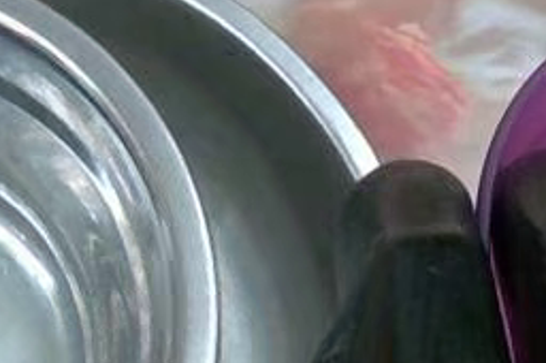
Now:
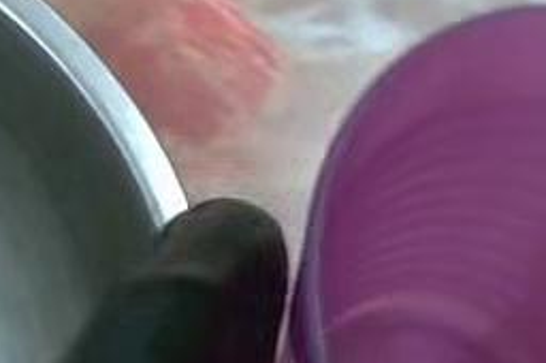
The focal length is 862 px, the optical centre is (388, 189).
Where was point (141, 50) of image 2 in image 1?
[353, 85]
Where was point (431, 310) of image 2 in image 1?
out of view
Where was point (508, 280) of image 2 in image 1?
out of view
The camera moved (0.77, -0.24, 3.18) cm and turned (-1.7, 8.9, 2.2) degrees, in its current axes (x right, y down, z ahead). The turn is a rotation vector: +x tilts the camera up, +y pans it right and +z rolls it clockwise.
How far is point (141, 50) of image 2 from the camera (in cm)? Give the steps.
Match in image 1: (353, 85)
Lens distortion: small
With the camera's turn undone = (353, 85) rotated by (1.7, -8.9, -2.2) degrees = (212, 61)
Disparity in x = 212 - 141 = 71 px
Pixels from centre = 212 - 388 = -176 px
Depth = (focal length · move right - pixels from centre · move ahead) / disparity = (862 · 0.77 - (-176) · 3.18) / 71 = (663.74 - (-559.68)) / 71 = 1223.42 / 71 = 17.2 cm
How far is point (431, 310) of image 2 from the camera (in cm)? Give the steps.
Match in image 1: out of view, so can't triangulate
Depth ≈ 15.5 cm
